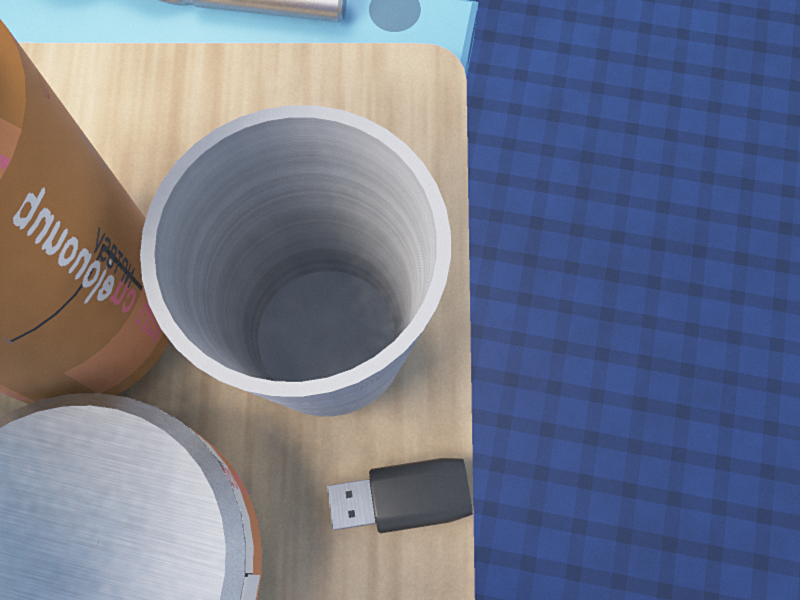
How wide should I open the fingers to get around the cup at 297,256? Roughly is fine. Probably around 7 cm.
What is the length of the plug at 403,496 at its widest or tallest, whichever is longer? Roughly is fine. 4 cm or so.
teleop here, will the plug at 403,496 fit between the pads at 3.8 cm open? yes
